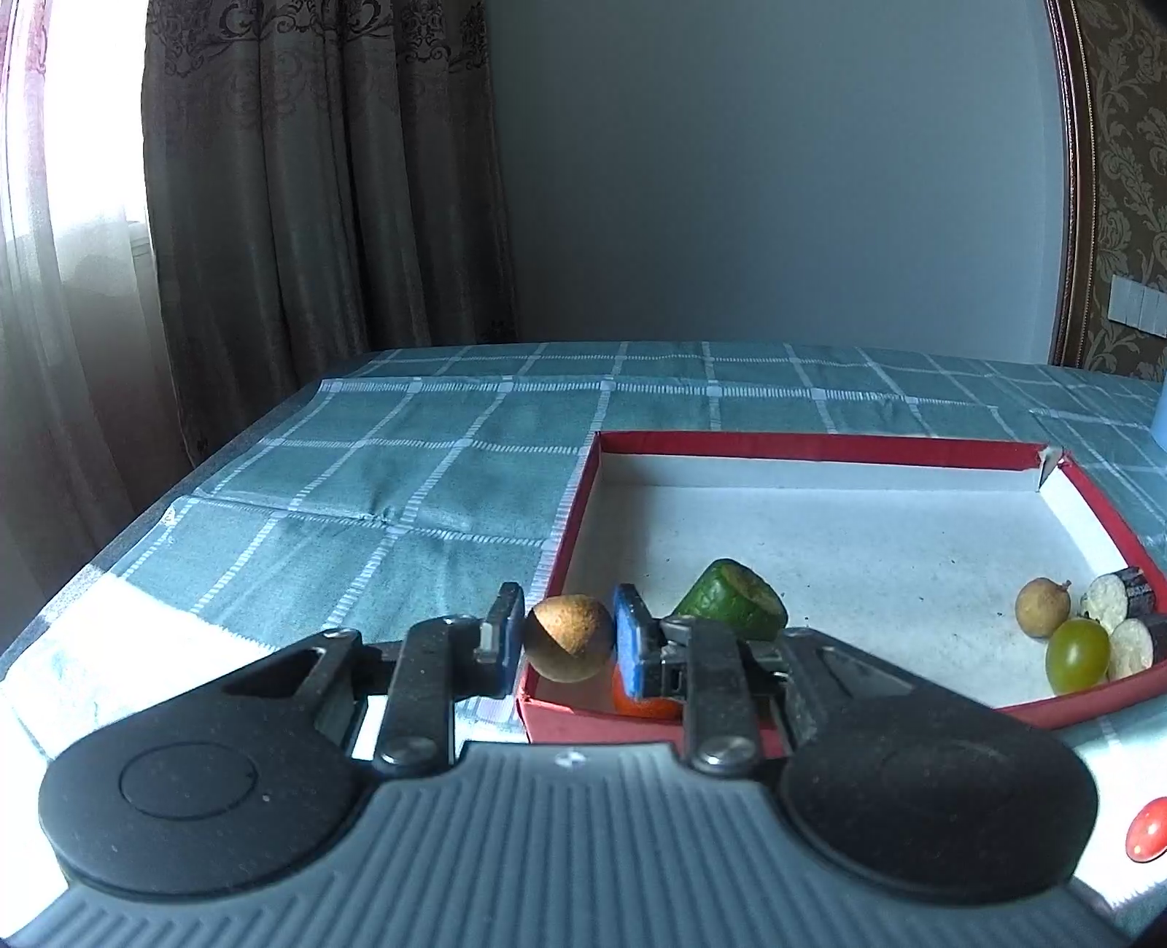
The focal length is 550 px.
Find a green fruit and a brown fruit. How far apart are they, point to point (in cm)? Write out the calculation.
Green fruit: at (731, 593), depth ≈ 15.7 cm
Brown fruit: at (569, 633), depth ≈ 12.4 cm
Gap across the image ≈ 4.9 cm
Depth gap = 15.7 − 12.4 = 3.3 cm
Total distance = √(gap across the image² + depth gap²) = √(4.9² + 3.3²) = 5.9 cm
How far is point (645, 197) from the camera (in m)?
1.07
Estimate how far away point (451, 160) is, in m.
1.01
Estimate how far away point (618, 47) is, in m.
0.92
